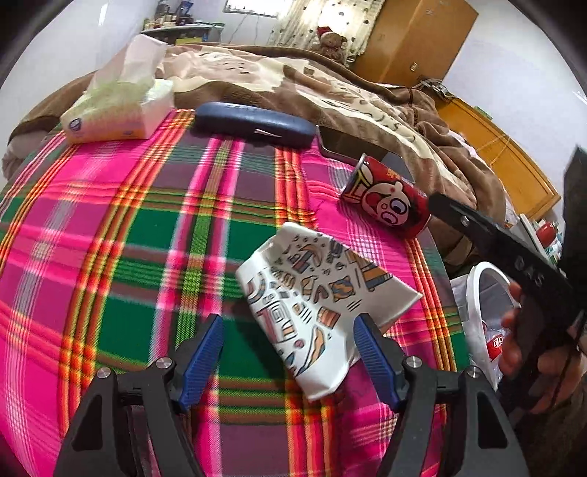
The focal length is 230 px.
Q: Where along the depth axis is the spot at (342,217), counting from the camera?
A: 0.197 m.
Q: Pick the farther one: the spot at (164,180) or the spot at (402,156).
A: The spot at (402,156).
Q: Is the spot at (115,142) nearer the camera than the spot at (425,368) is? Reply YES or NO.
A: NO.
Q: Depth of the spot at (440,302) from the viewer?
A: 0.181 m.
